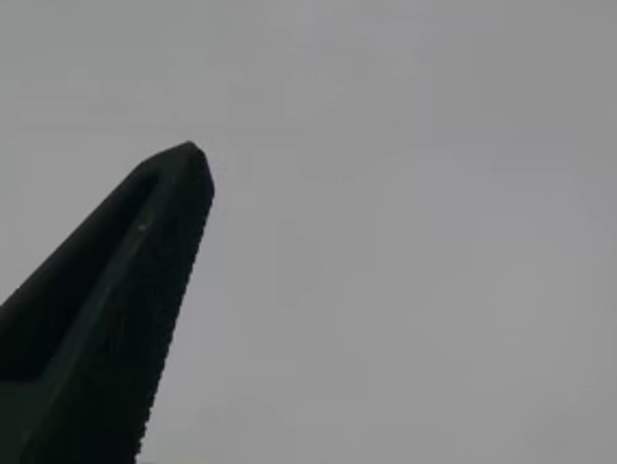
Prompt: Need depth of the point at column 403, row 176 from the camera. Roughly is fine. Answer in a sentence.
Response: Relative to the camera, the point at column 403, row 176 sits at a depth of 0.32 metres.

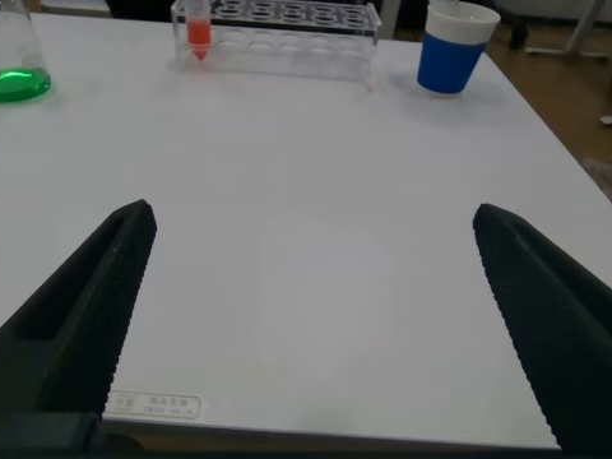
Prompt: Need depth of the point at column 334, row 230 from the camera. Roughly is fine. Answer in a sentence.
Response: Relative to the camera, the point at column 334, row 230 sits at a depth of 0.32 metres.

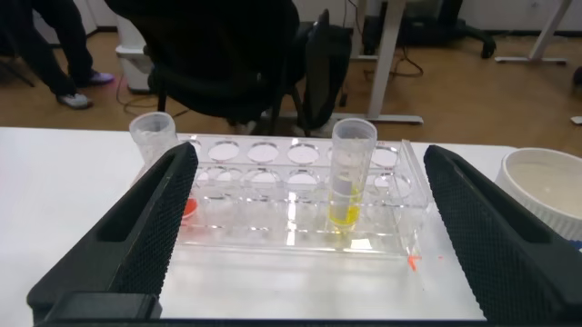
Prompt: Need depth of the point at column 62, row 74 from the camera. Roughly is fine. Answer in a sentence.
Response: Relative to the camera, the point at column 62, row 74 sits at a depth of 1.77 metres.

